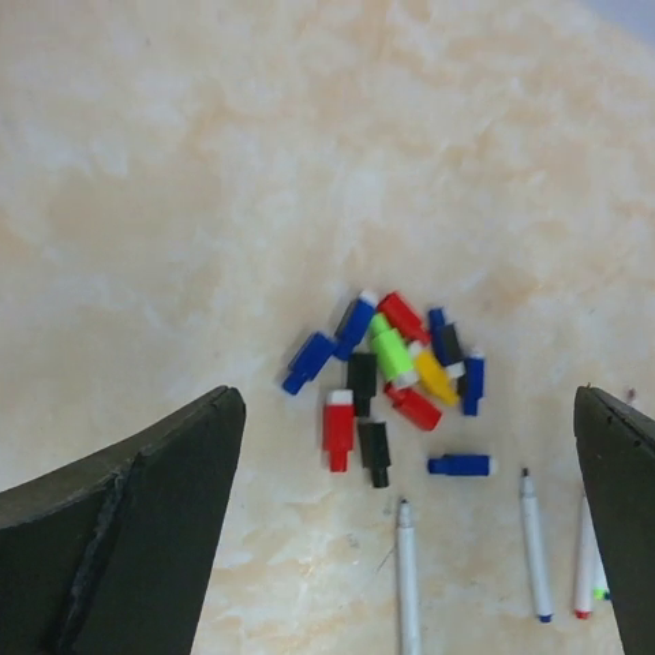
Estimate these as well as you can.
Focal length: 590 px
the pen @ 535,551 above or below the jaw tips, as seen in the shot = Below.
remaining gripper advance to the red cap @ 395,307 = 0.132 m.
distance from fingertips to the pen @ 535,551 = 0.241 m.
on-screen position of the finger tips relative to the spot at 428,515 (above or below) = Above.
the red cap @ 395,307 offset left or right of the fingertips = Left by 0.007 m.
